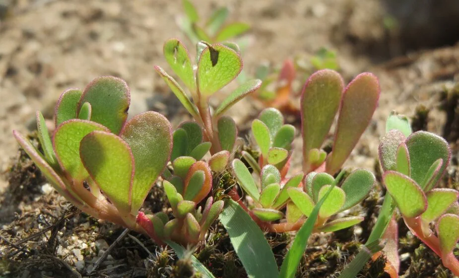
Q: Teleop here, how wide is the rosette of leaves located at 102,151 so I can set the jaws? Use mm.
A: 37 millimetres
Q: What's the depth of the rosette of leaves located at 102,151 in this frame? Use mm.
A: 137 millimetres
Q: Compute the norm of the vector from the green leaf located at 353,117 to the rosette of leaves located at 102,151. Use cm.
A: 6.4 centimetres
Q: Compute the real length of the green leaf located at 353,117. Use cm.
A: 2.6 centimetres
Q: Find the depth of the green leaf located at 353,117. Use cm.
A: 16.8 centimetres
